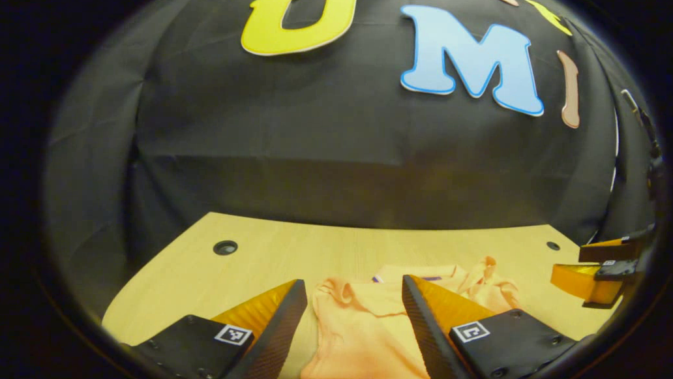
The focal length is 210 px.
lens-to-spot at pixel (239, 310) distance	9 centimetres
range the spot at pixel (252, 134) to the spot at pixel (465, 130)	51 centimetres
the spot at pixel (252, 134) camera depth	47 centimetres
estimated 3D distance, the spot at pixel (357, 52) to the spot at pixel (493, 58)	35 centimetres
